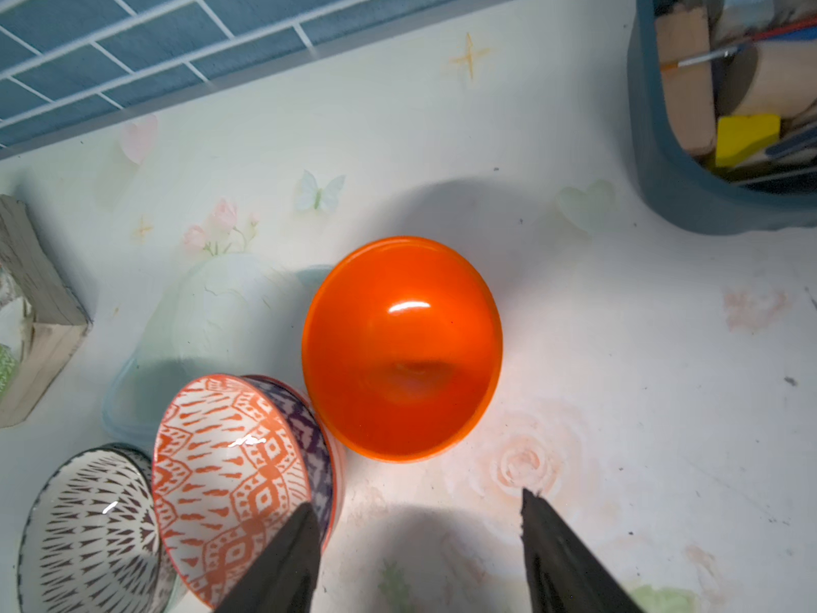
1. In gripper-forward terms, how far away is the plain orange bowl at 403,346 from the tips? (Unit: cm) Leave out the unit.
13.6
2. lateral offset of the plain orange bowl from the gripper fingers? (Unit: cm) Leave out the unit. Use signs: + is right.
-0.7
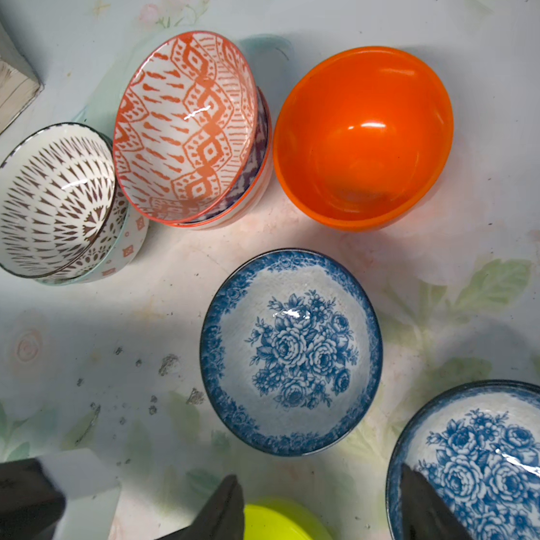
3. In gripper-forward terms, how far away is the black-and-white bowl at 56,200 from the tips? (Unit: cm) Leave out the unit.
22.4
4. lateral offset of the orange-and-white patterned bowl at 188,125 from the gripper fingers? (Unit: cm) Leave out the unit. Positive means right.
-10.2
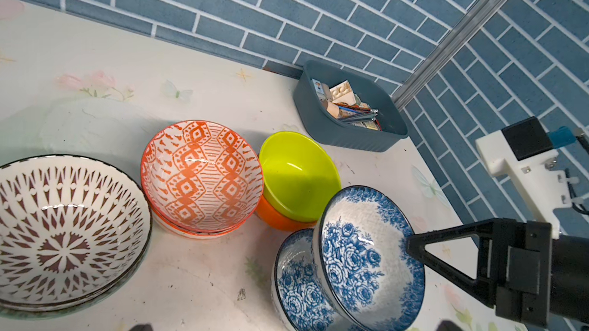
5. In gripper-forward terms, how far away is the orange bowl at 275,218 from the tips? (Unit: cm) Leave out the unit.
20.9
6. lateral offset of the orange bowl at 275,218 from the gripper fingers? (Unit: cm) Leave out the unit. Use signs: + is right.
-1.9
